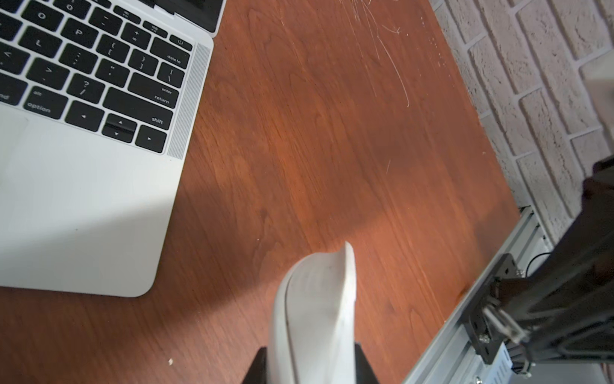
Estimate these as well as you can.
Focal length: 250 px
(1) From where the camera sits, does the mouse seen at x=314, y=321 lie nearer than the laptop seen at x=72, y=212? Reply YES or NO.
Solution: YES
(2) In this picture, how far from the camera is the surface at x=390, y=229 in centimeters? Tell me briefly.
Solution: It's roughly 30.2 centimetres from the lens.
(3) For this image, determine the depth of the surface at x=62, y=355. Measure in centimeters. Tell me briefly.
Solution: 13.6 centimetres, roughly.
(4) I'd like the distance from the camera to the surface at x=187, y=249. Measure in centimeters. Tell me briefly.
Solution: The surface at x=187, y=249 sits about 18.3 centimetres away.
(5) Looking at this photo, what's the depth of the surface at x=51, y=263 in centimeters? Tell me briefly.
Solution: It's roughly 14.3 centimetres from the lens.
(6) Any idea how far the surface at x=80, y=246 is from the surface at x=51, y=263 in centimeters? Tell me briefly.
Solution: About 1.5 centimetres, straight-line.
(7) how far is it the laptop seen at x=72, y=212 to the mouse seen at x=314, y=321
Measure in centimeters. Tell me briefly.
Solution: Somewhere around 16.7 centimetres.
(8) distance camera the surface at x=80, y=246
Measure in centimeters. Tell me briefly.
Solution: Estimated at 15.1 centimetres.
